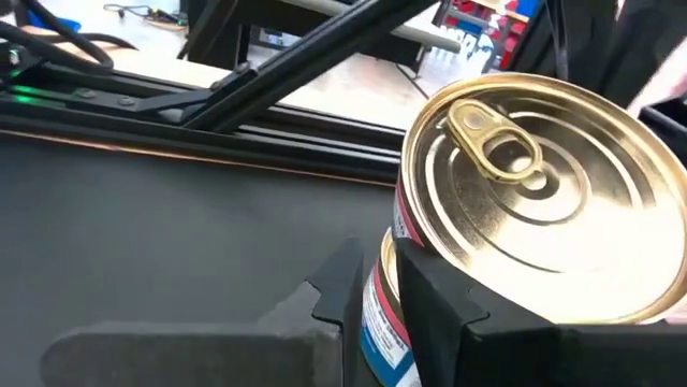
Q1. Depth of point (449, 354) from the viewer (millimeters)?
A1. About 65 mm.

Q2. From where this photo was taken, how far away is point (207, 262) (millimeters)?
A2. About 170 mm.

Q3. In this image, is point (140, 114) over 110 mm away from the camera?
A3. Yes.

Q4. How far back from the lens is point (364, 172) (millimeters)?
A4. About 269 mm.

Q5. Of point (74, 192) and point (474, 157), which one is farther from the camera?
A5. Point (74, 192).

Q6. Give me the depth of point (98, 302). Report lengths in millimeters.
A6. About 138 mm.

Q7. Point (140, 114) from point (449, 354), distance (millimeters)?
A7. About 231 mm.

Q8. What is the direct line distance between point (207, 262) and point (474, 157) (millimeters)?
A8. About 132 mm.

